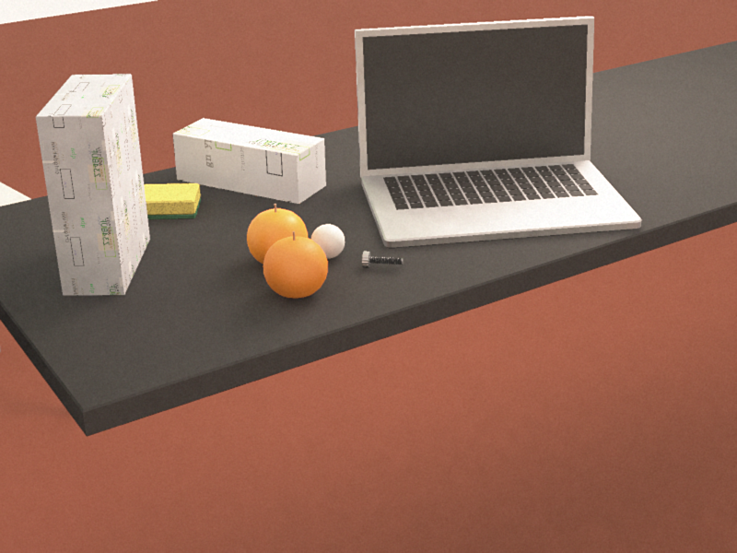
<question>From where this photo was taken, how far away is the sponge at x=172, y=201 (m)? Number only.</question>
<answer>1.47</answer>
<question>Find the distance between the laptop at x=481, y=133 and the camera. [m] Number only.</question>
<answer>1.57</answer>
<question>Find the depth of pixel x=254, y=250. [m] Number only.</question>
<answer>1.33</answer>
<question>camera to the box at x=251, y=159 distance pls
[m] Number only.</question>
<answer>1.53</answer>
<question>Which of the two, pixel x=445, y=35 or pixel x=463, y=541, is further from the camera?</question>
<answer>pixel x=463, y=541</answer>
<question>how far away is the ball at x=329, y=240 from the camera in this shot
[m] Number only.</question>
<answer>1.34</answer>
<question>how far is it the ball at x=329, y=240 to the sponge at x=172, y=201
[m] Number only.</question>
<answer>0.24</answer>
